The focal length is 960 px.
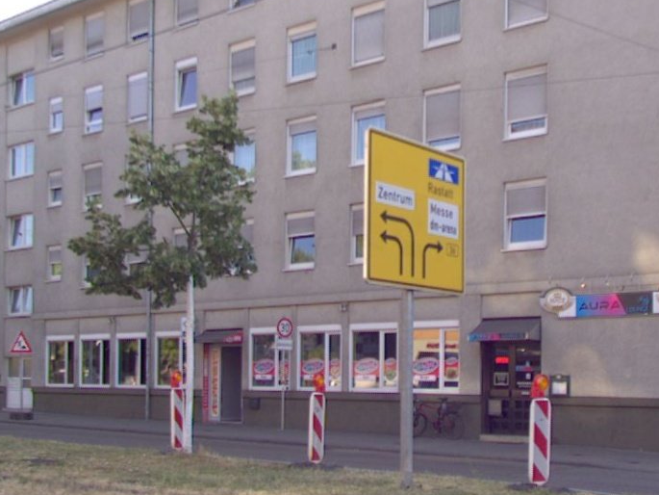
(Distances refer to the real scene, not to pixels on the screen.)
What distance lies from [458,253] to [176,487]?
479 centimetres

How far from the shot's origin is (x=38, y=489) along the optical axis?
12.7 metres

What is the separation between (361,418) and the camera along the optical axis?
26264 millimetres

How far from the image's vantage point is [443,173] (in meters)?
12.6

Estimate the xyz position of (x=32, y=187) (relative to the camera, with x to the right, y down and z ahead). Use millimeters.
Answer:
(-11330, -2137, 37859)

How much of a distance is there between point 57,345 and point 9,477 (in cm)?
2217

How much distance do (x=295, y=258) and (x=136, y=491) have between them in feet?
58.8

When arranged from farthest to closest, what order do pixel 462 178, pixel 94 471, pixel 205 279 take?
pixel 205 279, pixel 94 471, pixel 462 178

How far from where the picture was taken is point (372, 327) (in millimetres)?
26341

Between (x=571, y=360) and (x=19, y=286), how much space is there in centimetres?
2364

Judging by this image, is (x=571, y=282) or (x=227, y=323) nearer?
(x=571, y=282)

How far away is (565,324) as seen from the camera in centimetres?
2245

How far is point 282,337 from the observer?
27.9m

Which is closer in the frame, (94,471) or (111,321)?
(94,471)

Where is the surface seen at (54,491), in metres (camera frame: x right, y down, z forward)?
(-3.62, 3.13, 12.57)

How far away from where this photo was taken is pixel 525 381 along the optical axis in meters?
23.3

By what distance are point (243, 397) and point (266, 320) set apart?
8.06 feet

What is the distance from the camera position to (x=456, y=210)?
12715 millimetres

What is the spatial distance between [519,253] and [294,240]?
25.1 ft

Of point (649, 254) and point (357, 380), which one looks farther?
point (357, 380)

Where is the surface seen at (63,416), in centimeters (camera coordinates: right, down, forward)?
(-975, 604, 3532)

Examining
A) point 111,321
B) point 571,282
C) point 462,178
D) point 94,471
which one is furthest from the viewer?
point 111,321

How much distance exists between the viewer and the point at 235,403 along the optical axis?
3157 cm
